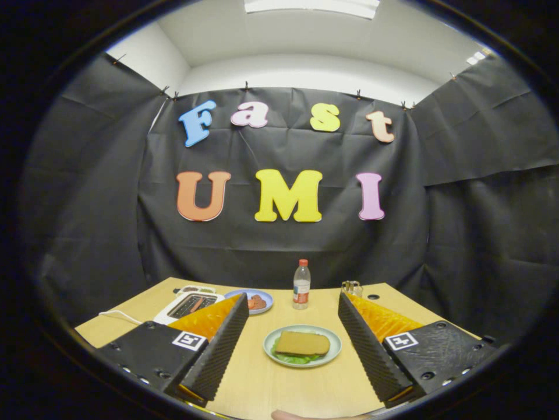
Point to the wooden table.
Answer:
(272,384)

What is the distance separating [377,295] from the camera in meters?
0.678

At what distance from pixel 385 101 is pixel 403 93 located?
310 millimetres

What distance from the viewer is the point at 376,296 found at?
2.188 feet

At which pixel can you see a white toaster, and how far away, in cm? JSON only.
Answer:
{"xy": [183, 307], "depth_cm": 31.3}

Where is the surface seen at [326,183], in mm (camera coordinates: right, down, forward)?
(252, -165, 978)

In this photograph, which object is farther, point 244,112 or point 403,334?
point 244,112

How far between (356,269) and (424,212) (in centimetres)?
57.8

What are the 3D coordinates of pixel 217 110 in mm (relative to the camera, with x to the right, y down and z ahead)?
(-418, -725, 992)

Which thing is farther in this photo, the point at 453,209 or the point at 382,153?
the point at 382,153

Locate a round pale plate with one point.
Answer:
(331, 350)

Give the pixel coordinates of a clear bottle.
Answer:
[301, 286]

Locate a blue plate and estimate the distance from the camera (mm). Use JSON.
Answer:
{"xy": [266, 298], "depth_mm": 668}

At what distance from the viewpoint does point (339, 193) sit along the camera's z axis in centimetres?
97.2

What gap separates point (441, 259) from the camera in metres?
0.727

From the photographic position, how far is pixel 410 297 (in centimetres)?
85.5

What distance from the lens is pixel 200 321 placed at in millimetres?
89

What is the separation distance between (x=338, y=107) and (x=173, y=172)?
3.650ft

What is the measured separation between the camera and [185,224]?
0.918 metres

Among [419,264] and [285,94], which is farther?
[285,94]

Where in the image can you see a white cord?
(115,311)

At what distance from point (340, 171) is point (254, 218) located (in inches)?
21.59

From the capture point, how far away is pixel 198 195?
943 mm
